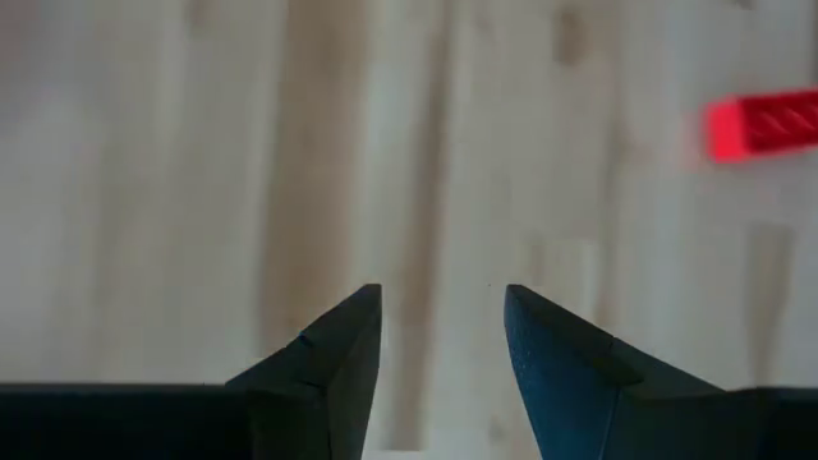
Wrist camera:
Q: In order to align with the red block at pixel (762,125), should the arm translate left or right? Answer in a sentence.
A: It's right for the red block at pixel (762,125).
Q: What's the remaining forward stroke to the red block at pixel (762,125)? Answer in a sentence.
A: The red block at pixel (762,125) is 14.8 centimetres ahead.
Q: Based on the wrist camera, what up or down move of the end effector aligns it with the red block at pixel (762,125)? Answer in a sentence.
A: Offset is 3.3 centimetres up.
